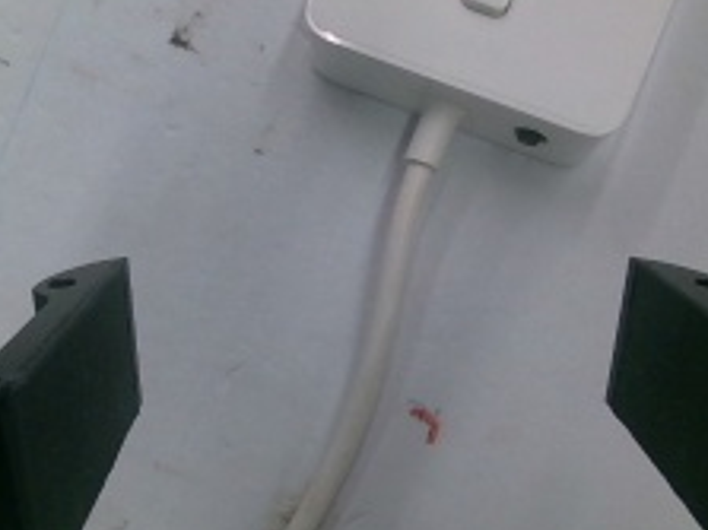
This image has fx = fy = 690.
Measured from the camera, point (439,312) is 200 mm away.
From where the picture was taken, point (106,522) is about 198 mm away.
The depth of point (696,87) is 203 mm.
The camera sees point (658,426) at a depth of 100 mm.
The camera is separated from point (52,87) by 212 mm.
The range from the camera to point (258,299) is 203 mm.
